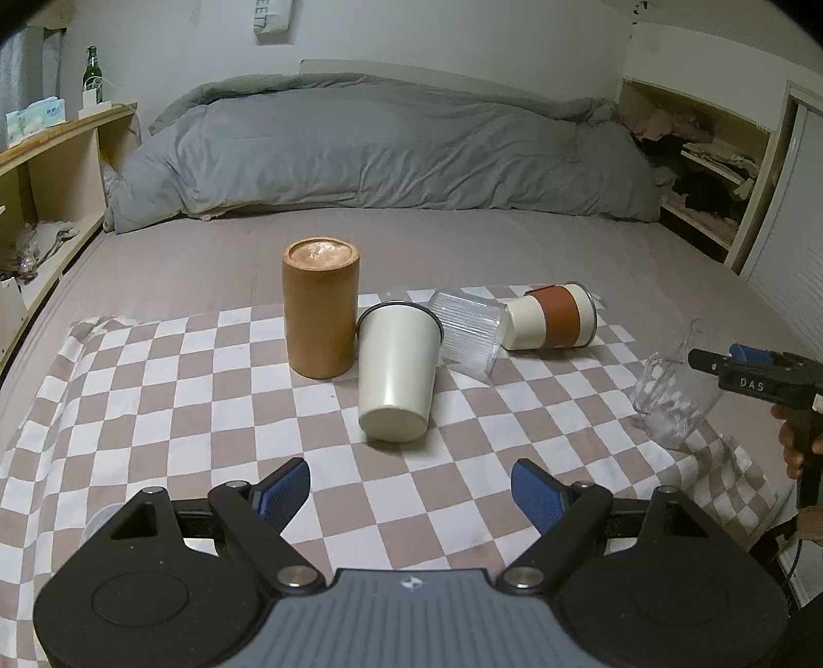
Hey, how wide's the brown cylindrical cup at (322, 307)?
Approximately 66mm.

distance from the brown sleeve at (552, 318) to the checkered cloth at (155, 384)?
Approximately 425mm.

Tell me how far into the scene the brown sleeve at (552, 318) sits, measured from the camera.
Approximately 400mm.

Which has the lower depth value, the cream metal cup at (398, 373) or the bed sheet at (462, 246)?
The cream metal cup.

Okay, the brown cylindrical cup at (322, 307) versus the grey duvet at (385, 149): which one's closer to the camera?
The brown cylindrical cup.

